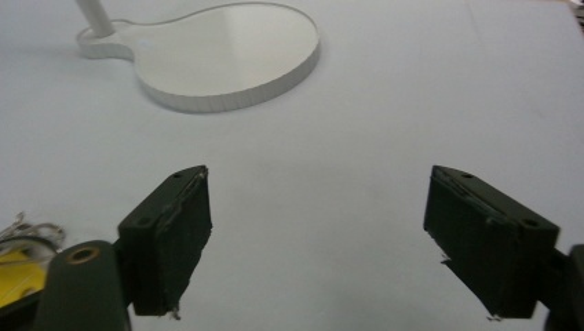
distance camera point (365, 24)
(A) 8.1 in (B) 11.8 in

B

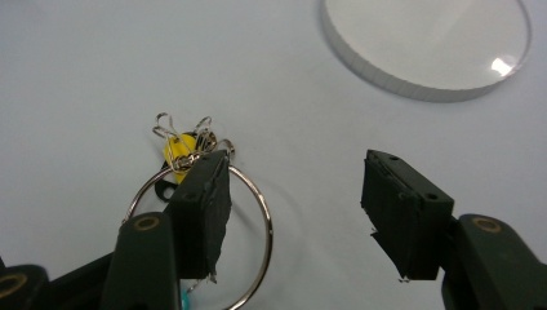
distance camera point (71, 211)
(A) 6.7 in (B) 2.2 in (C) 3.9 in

A

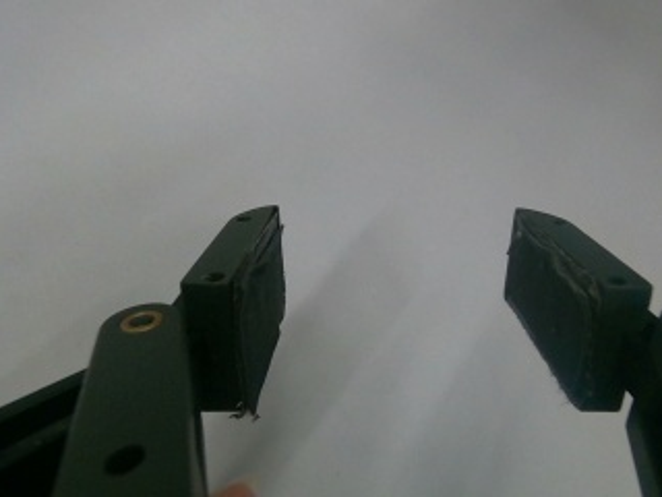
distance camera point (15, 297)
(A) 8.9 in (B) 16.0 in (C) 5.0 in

C

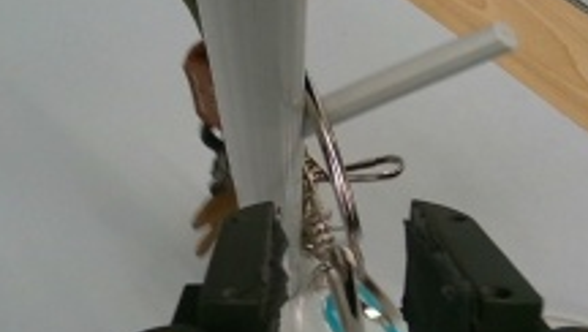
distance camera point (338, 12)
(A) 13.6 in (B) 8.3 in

A

